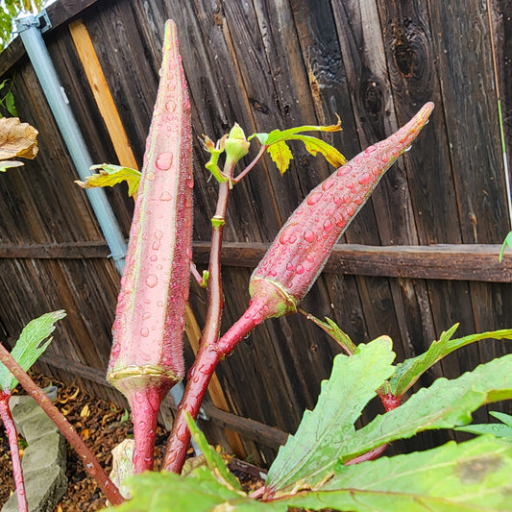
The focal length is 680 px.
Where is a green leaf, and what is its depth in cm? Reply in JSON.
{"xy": [331, 415], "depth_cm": 24.9}
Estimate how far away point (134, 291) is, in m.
0.285
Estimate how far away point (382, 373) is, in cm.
24.7
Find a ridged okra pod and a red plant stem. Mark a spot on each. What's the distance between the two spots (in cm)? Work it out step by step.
Ridged okra pod: pixel (158, 259), depth ≈ 28.7 cm
Red plant stem: pixel (215, 268), depth ≈ 29.1 cm
Difference in the image plane ≈ 2.4 cm
Depth difference = 29.1 − 28.7 = 0.4 cm
Distance = √(difference in the image plane² + depth difference²) = √(2.4² + 0.4²) = 2.4 cm
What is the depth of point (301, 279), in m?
0.301
